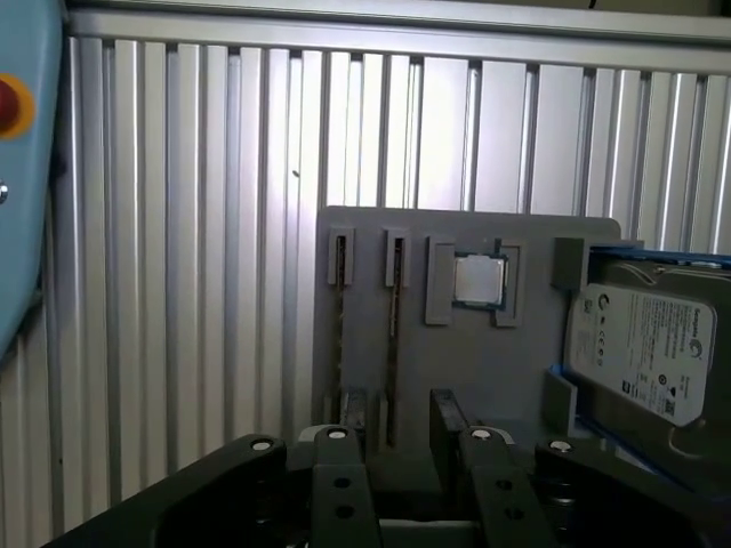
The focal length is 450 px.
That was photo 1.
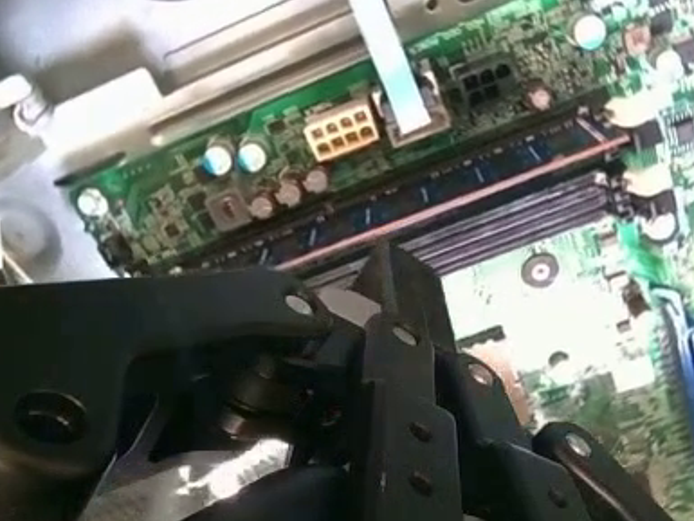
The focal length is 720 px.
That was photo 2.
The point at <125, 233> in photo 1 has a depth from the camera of thirty centimetres.
